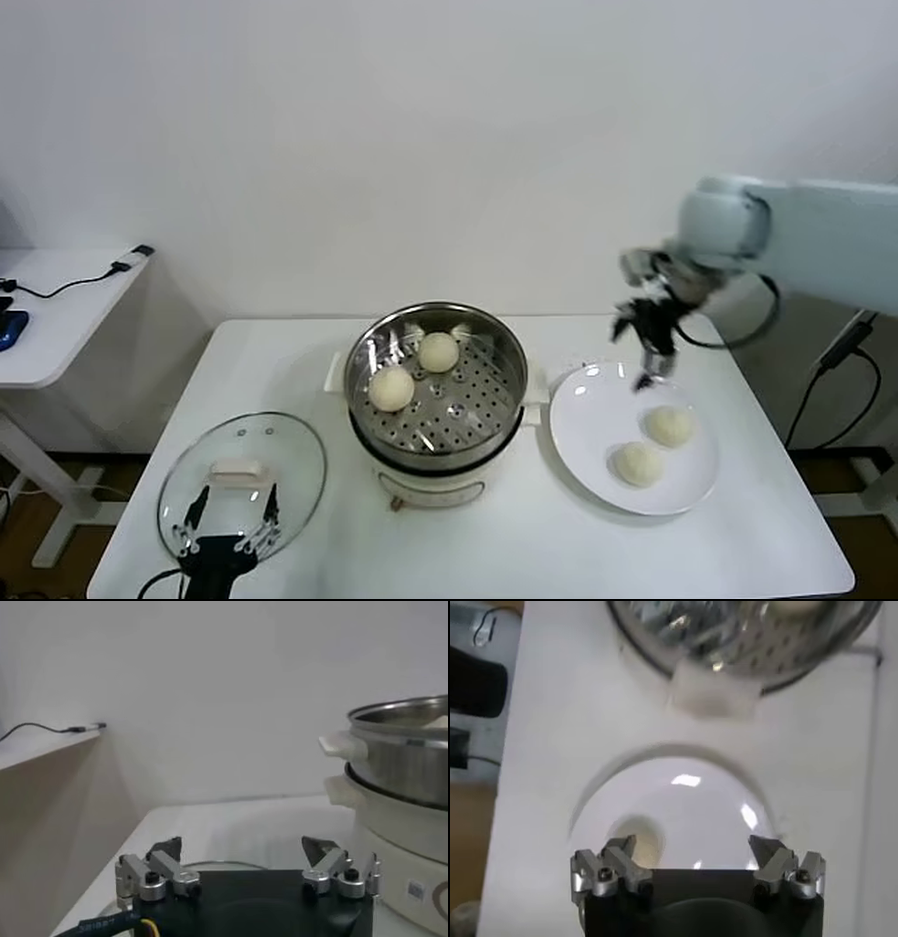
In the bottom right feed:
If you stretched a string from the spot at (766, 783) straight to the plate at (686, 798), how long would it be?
13.2 centimetres.

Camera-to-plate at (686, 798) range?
45.3 centimetres.

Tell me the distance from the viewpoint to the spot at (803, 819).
47.6 centimetres.

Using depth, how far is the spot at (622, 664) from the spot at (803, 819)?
37.7 centimetres.

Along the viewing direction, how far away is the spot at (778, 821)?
47.2 centimetres.

